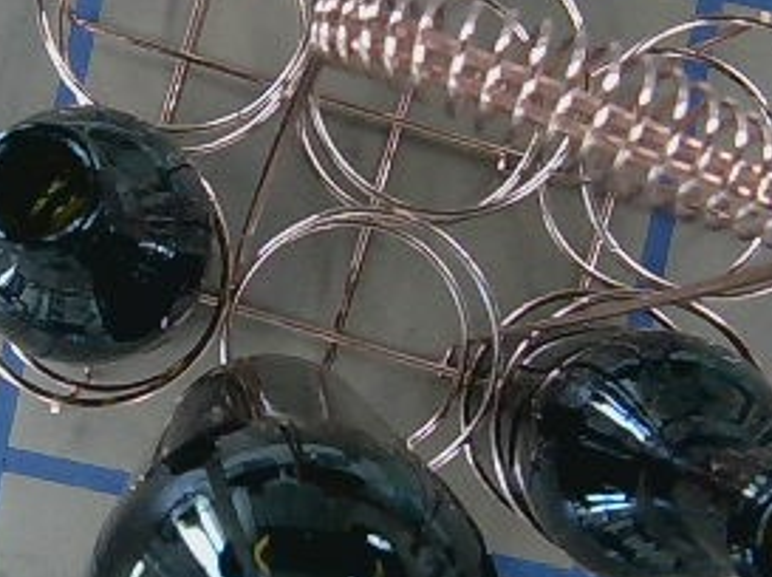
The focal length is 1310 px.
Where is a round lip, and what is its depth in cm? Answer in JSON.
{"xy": [9, 151], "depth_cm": 26.1}
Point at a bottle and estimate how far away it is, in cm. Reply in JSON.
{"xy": [654, 468], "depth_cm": 33.2}
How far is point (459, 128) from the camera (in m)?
0.512
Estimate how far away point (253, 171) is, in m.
0.515
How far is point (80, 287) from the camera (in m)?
0.333
